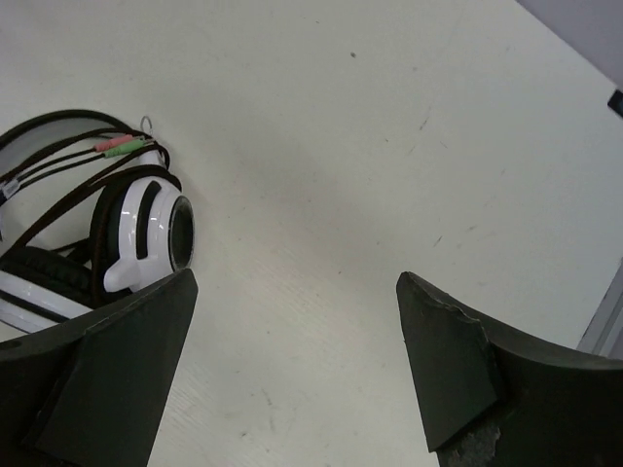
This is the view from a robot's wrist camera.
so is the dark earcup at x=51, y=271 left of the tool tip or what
Yes.

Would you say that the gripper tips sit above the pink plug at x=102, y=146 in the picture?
No.

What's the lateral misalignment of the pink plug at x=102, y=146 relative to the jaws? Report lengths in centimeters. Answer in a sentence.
The left-right offset of the pink plug at x=102, y=146 with respect to the end effector is 15.9 centimeters left.

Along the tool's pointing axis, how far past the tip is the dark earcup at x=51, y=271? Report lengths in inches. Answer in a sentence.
The fingertips would come level with the dark earcup at x=51, y=271 after a forward move of 2.3 inches.

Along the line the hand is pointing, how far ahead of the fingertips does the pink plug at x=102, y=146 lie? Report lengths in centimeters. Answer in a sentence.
The remaining forward travel before the fingers are even with the pink plug at x=102, y=146 is 16.1 centimeters.

